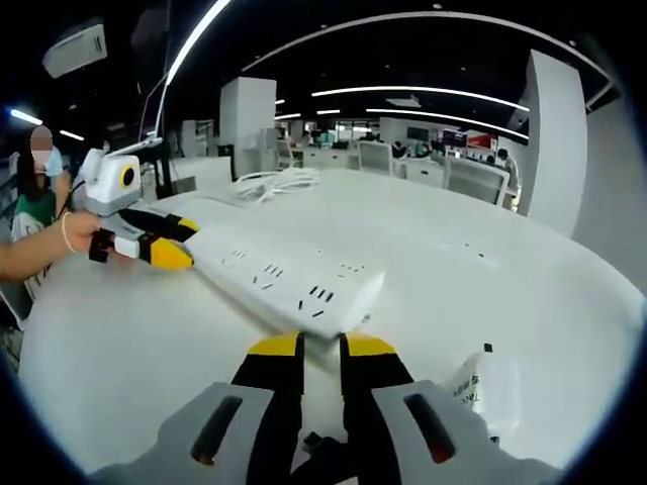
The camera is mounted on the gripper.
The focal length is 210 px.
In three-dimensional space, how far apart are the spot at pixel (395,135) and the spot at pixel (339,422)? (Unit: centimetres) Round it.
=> 549 cm
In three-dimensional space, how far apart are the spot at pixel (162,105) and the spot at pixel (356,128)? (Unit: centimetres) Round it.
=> 516 cm
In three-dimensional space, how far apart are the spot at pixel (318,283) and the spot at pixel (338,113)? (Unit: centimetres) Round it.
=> 559 cm
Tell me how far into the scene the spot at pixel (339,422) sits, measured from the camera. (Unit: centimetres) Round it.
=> 9 cm
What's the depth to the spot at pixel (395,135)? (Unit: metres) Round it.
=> 4.53 m
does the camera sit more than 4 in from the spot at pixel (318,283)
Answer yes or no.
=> Yes
